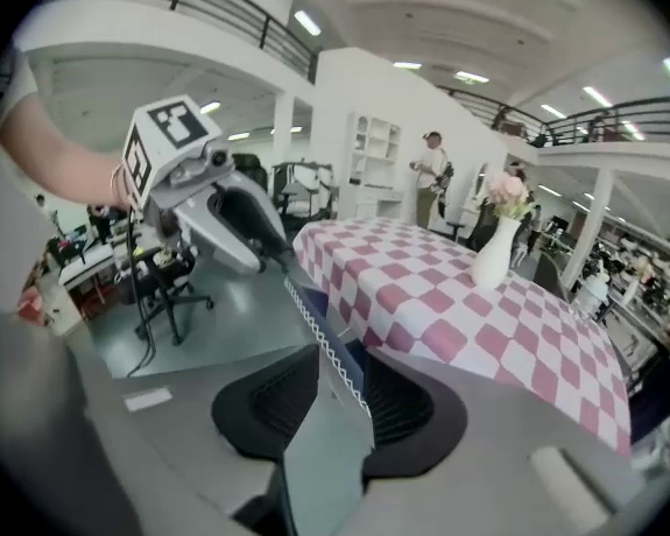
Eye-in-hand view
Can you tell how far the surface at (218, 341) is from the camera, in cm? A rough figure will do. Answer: Approximately 99cm.
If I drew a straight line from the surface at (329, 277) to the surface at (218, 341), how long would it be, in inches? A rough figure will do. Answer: Roughly 38in in a straight line.
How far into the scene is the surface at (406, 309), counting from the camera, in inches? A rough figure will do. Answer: The camera is 13in from the surface at (406, 309).
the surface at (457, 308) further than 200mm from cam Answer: Yes
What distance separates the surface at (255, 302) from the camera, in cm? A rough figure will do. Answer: 136cm, roughly.
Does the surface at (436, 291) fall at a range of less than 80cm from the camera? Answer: Yes
